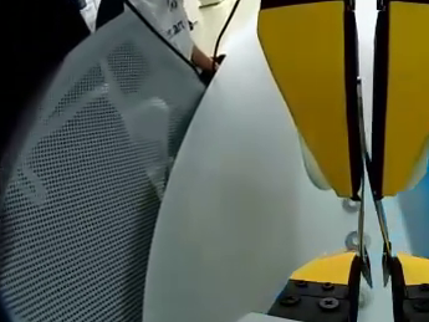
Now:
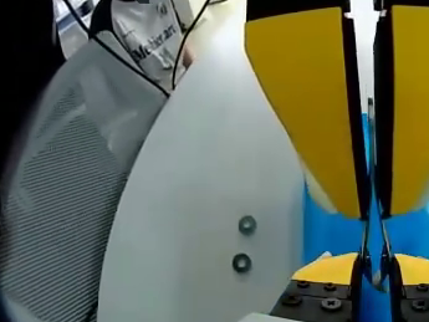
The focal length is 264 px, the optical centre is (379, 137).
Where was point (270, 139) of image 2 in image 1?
hidden
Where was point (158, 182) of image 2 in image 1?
[220, 168]
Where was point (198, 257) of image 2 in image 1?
[297, 243]
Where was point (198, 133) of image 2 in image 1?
[261, 119]
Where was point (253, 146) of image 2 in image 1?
hidden
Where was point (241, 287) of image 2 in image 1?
hidden
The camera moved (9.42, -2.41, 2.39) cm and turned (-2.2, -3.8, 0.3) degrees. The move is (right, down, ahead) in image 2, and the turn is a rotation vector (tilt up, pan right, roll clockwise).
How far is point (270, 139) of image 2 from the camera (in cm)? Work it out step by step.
Match in image 1: hidden, so can't triangulate
Depth by eye ≈ 24.0 cm
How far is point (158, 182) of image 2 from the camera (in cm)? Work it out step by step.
Match in image 1: (220, 168)
Lens distortion: too large to triangulate
Depth by eye ≈ 19.7 cm
